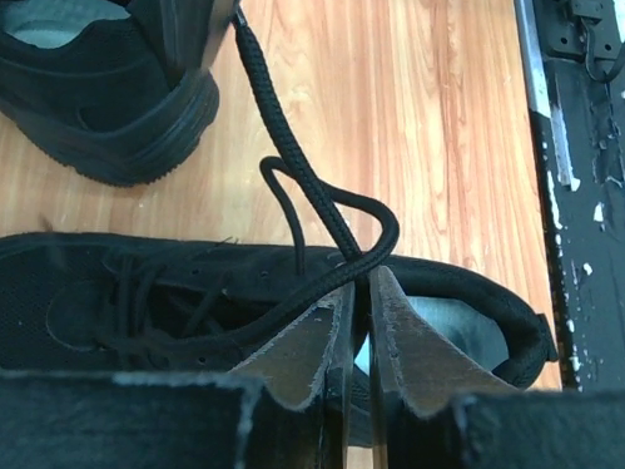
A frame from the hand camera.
**Question:** Should a person facing the camera turn left to look at the insole at [43, 19]?
**Answer:** no

**Question:** The insole at [43, 19] should sit in the middle of the final image. Adding canvas is not allowed, only trimming: which side, right or left?
**Answer:** right

